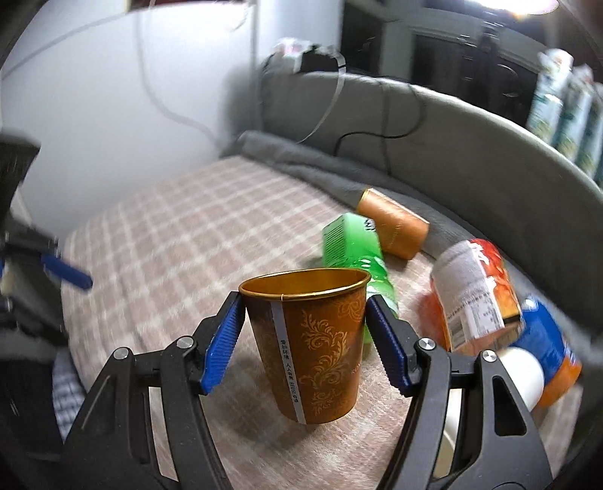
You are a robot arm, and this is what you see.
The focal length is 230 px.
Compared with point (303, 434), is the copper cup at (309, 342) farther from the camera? No
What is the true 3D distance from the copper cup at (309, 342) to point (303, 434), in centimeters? 10 cm
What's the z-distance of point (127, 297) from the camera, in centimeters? 20 cm
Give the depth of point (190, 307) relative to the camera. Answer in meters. 0.20 m
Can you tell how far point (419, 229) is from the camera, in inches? 9 in
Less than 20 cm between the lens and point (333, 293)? Yes
